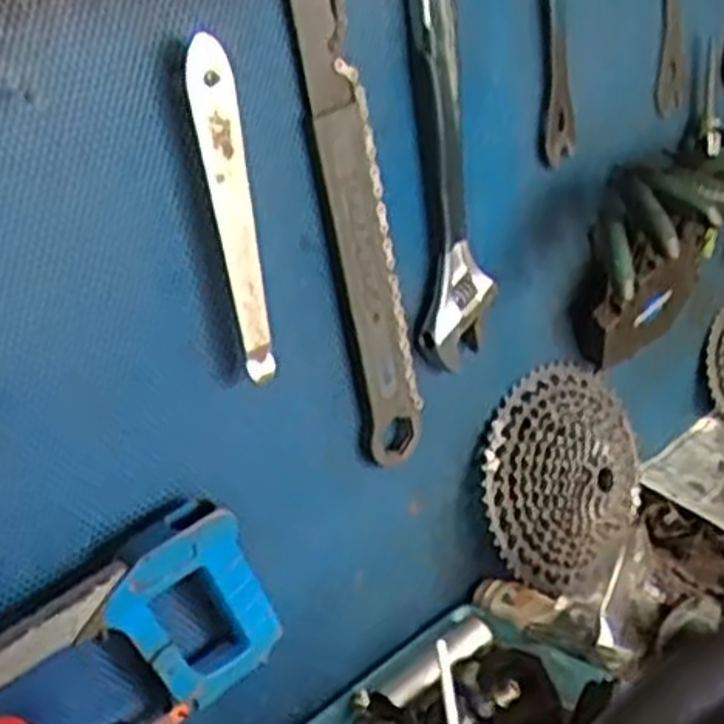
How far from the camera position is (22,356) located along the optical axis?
569 millimetres

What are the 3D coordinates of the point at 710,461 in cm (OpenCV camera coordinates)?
(34.9, 10.0, 104.6)

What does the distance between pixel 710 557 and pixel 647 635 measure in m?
0.136

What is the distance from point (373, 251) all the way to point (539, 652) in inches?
13.67

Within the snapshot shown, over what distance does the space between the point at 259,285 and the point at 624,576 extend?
0.375 metres

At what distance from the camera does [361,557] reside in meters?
0.801

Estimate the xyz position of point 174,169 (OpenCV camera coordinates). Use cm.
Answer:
(-10.1, -10.3, 58.0)

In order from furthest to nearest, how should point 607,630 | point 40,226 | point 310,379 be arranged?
1. point 607,630
2. point 310,379
3. point 40,226

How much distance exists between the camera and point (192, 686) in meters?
0.649

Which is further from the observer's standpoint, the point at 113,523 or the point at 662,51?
the point at 662,51

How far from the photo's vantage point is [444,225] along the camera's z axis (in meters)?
0.741

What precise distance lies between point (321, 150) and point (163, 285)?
5.12 inches

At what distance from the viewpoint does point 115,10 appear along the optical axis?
53.2cm

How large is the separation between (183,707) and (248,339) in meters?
0.233

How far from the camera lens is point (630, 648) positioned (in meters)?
0.788

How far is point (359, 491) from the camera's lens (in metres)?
0.771

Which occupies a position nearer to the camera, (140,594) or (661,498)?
(140,594)

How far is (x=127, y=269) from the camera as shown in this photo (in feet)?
1.915

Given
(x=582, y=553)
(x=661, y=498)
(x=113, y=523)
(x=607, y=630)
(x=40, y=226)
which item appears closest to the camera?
(x=40, y=226)

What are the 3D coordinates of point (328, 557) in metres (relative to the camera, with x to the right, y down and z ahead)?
(-0.025, 0.145, 0.783)

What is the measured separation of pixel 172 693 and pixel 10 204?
0.997 ft

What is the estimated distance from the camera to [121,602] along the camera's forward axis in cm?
58.8

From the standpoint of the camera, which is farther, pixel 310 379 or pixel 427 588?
pixel 427 588
